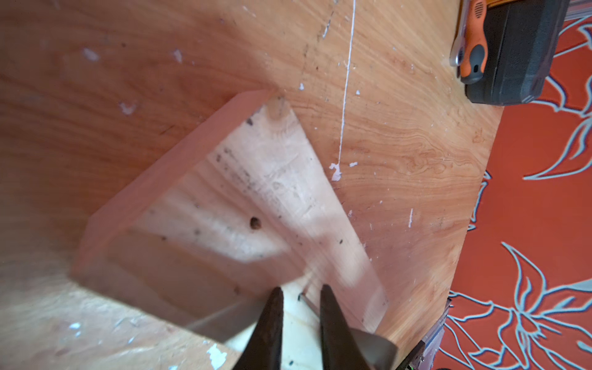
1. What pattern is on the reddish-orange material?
It has pale, outlined shapes that look like flowers or leaves.
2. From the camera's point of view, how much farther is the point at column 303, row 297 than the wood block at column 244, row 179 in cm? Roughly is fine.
approx. 3 cm
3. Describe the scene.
A pale wooden block sits on a worn wooden surface, with dark gripper fingers close to it at the bottom of the view. An orange-handled tool and a dark, boxy object are at the top right. Reddish-orange patterned material is visible beyond the edge of the surface.
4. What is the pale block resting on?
The pale block is on a brown wooden tabletop.
